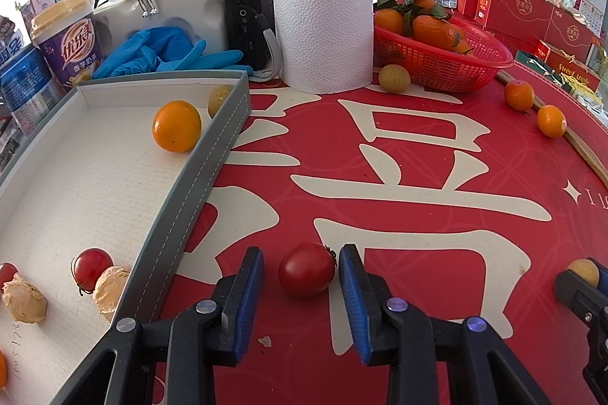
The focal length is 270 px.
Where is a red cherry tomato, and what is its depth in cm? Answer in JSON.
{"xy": [306, 269], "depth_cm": 10.9}
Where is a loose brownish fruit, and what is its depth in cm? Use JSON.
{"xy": [393, 78], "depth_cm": 20.6}
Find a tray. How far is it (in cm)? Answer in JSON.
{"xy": [200, 167], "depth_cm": 13.6}
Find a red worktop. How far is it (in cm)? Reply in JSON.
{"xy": [417, 167], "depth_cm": 16.5}
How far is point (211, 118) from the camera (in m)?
0.20
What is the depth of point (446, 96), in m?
0.22
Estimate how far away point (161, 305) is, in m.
0.11
